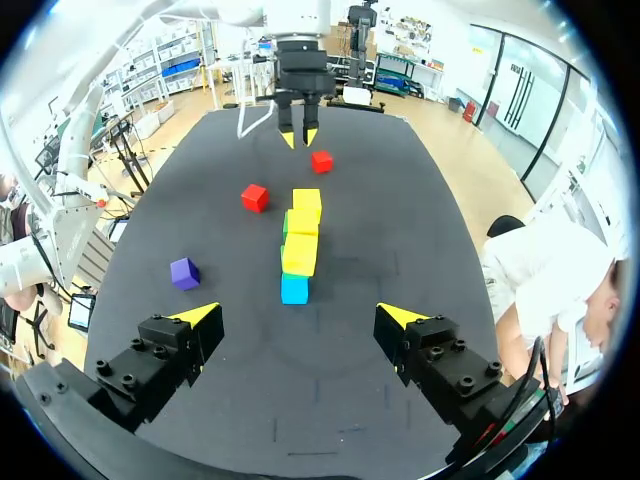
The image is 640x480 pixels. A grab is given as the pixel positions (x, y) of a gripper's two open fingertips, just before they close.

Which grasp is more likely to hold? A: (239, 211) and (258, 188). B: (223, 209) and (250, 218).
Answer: A

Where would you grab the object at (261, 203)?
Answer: [[239, 210], [272, 194]]

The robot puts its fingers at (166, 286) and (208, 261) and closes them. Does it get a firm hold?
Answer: Yes

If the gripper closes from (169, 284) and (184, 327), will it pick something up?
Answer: No

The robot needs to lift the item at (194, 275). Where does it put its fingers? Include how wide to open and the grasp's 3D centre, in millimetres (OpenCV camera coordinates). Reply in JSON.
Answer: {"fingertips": [[174, 259], [203, 297]], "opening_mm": 83, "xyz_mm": [-165, 62, 255]}

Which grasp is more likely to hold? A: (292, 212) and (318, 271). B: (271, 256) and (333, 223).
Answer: B

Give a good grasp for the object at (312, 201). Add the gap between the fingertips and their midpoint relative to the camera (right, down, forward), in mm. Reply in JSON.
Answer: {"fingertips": [[278, 238], [326, 240]], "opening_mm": 53, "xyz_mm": [-4, 8, 236]}

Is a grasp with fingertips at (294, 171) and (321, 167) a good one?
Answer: No

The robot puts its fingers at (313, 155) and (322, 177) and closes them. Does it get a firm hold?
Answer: Yes

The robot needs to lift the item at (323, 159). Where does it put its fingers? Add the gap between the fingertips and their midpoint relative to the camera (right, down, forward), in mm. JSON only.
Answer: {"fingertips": [[308, 167], [334, 163]], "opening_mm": 53, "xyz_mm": [29, -131, 396]}

